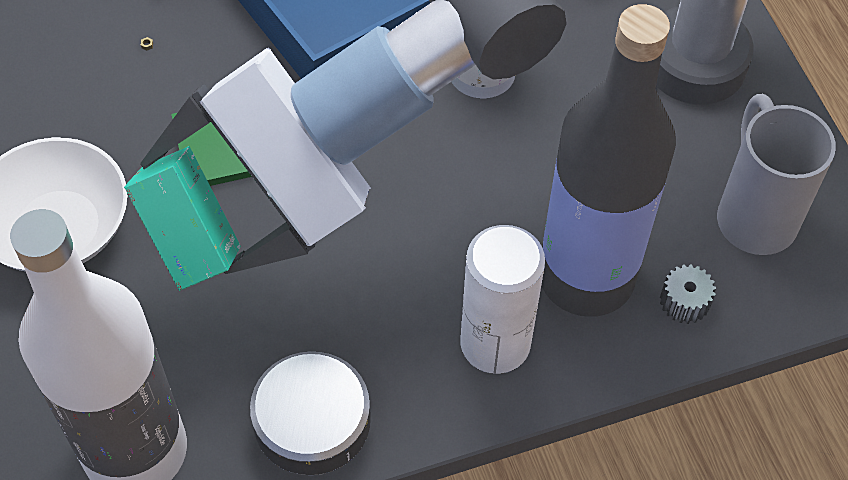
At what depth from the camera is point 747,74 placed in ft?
3.855

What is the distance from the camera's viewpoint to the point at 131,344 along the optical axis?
2.702ft

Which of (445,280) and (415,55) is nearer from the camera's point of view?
(415,55)

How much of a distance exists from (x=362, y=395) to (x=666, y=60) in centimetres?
38.9

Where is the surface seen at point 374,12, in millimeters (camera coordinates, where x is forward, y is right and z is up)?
(1202, -43, 199)

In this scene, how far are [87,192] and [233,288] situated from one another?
0.484ft

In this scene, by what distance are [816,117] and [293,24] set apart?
1.479 ft

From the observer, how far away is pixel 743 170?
102.1 centimetres

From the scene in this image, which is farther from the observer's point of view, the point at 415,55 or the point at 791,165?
the point at 791,165

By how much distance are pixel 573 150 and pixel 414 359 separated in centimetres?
22.6

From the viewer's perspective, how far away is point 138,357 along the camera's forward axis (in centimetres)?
83.4

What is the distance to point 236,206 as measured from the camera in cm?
110.2

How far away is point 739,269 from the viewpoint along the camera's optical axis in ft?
3.532

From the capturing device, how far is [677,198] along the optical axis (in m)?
1.110

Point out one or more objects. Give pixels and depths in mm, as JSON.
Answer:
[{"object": "can", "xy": [501, 298], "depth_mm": 923}, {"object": "mug", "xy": [764, 193], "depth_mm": 1015}]

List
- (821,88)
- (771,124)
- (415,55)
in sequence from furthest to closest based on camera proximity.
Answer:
(821,88) → (771,124) → (415,55)

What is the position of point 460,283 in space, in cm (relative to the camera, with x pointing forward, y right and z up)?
(106.8, 2.8, -3.4)

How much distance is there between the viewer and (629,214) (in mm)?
929
